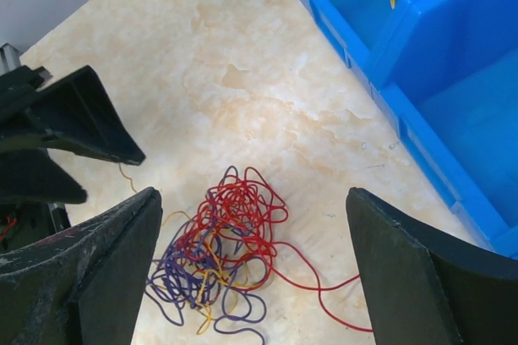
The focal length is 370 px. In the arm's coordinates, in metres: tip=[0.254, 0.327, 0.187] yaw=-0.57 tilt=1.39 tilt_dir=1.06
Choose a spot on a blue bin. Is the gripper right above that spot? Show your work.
Blue bin: at (490, 59)
Where the gripper would land: (326, 269)
Error right in the image ≈ 0.156 m
Error up in the image ≈ 0.156 m
Image right, in the arm's axes = (cos(yaw), sin(yaw)) = (cos(-0.57), sin(-0.57)) = (0.842, -0.540)
Image up, in the arm's axes = (-sin(yaw), cos(yaw)) = (0.540, 0.842)
Move = error right × image right + error up × image up = 0.156 × (0.842, -0.540) + 0.156 × (0.540, 0.842) = (0.216, 0.047) m
Target = tip + move = (0.254, 0.327) + (0.216, 0.047) = (0.470, 0.374) m
Length of the move = √(0.216² + 0.047²) = 0.221 m
Lined up (within 0.02 m)? 0.221 ≥ 0.02, so no
